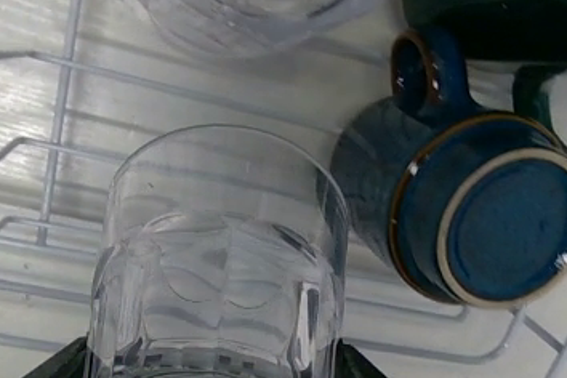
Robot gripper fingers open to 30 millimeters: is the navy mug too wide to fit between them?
Yes

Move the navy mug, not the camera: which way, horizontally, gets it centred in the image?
Left

